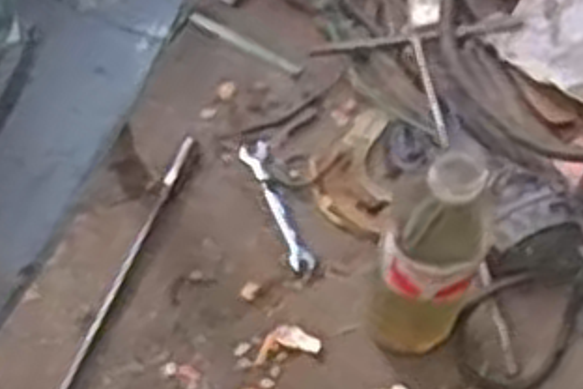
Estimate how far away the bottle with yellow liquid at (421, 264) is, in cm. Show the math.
Edge pixels: (463, 148), (398, 354)
Real size parallel to the image plane ≈ 14.2 cm
Size in the image = √((463 - 398)² + (354 - 148)²) = 216 px
Focal length ≈ 1300 px
Distance = focal length · real size / size in the image = 1300 · 14.2 / 216 = 85.5 cm
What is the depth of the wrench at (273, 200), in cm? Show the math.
Edge pixels: (250, 144), (312, 276)
Real size parallel to the image plane ≈ 11.3 cm
Size in the image = √((312 - 250)² + (276 - 144)²) = 146 px
Distance = focal length · real size / size in the image = 1300 · 11.3 / 146 = 100.6 cm
